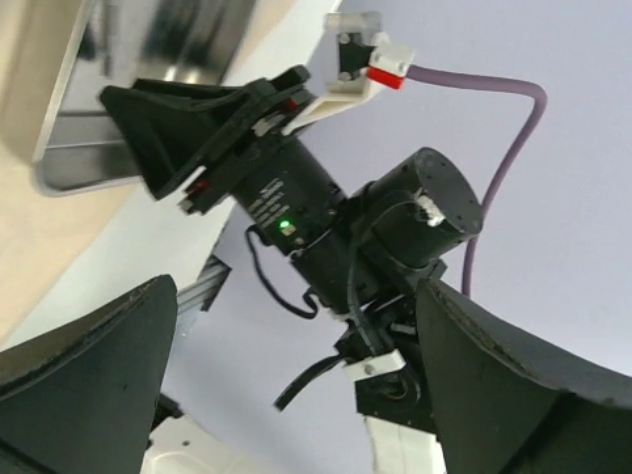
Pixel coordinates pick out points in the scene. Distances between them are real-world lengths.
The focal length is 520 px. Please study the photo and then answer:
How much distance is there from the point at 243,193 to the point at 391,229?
9.2 cm

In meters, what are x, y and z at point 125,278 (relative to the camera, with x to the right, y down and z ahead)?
(-0.212, 0.046, 0.572)

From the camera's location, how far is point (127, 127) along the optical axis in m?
0.32

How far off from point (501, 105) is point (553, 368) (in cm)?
59.5

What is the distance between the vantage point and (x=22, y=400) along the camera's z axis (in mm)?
71

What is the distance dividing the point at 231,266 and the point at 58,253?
41.3 centimetres

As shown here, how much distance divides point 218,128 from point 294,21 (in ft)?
0.99

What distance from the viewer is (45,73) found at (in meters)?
0.28

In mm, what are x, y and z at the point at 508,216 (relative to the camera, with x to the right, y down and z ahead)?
(239, -25, 640)

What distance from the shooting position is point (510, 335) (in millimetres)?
97

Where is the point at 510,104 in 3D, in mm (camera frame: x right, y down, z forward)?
(233, -159, 612)

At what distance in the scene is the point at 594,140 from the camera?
1.917 ft

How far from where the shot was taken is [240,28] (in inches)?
15.39

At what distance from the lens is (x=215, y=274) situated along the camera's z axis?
2.703 ft

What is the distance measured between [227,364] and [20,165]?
1.993ft

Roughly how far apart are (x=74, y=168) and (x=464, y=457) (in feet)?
1.07

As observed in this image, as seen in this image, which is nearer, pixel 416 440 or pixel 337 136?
pixel 416 440

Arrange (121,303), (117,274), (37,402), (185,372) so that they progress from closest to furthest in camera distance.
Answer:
(37,402), (121,303), (117,274), (185,372)

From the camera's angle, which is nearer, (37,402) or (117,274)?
(37,402)

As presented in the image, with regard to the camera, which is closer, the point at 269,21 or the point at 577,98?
the point at 269,21

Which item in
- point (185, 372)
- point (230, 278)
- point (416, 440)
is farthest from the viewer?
point (185, 372)

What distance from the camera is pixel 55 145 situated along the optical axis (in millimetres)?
351

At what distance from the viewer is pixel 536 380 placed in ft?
0.24
